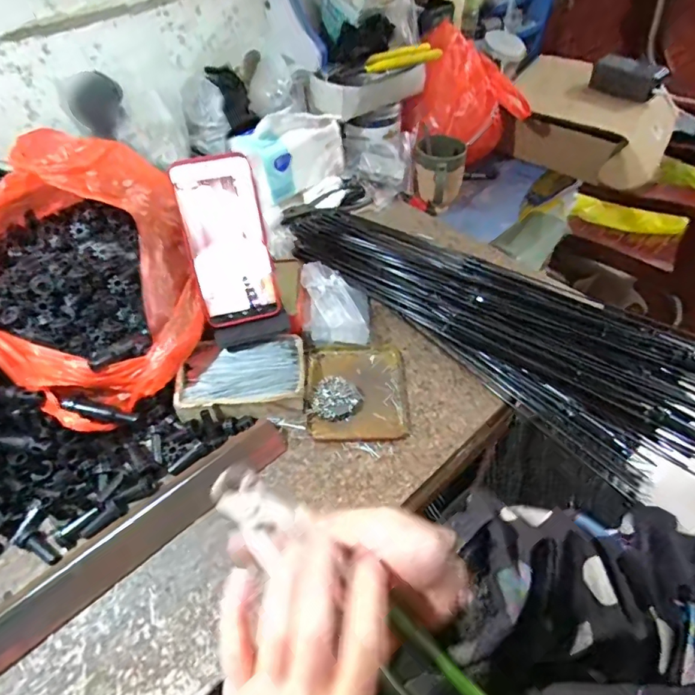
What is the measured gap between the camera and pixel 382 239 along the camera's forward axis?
0.666m

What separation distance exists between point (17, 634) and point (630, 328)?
25.50 inches

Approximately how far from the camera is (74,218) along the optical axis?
0.549 m

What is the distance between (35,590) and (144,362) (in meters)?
0.201

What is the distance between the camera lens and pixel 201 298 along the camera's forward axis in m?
0.489

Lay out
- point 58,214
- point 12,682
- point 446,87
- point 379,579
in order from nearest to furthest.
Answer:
point 379,579 < point 12,682 < point 58,214 < point 446,87

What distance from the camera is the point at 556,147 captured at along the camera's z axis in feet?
3.030

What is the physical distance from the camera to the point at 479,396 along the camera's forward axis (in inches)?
20.36

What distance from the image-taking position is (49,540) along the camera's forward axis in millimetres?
416

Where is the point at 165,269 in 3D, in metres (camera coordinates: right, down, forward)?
(-0.180, -0.077, 0.473)

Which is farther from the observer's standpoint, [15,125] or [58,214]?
[15,125]

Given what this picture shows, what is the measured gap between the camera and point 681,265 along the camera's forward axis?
1.231 metres

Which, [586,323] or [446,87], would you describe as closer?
[586,323]

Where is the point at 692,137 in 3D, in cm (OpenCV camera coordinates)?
(128.4, -78.1, 178.3)

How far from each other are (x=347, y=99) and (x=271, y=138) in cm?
15.2

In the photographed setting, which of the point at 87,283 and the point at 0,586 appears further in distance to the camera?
the point at 87,283

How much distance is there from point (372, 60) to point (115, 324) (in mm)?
604

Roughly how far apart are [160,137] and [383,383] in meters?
0.437

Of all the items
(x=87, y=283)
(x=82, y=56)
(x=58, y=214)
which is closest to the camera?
(x=87, y=283)

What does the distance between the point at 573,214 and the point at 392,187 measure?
3.519 feet

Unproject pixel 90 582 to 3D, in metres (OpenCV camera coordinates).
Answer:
(-0.217, 0.198, 0.404)

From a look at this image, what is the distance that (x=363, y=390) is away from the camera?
0.521 metres

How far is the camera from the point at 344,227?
67.3cm
